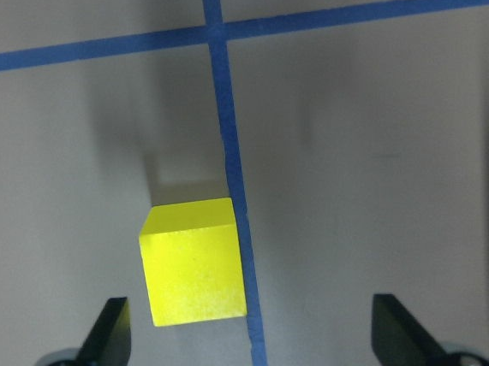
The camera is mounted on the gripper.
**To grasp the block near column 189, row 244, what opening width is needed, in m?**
about 0.048 m

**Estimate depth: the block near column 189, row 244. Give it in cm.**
about 19.9 cm

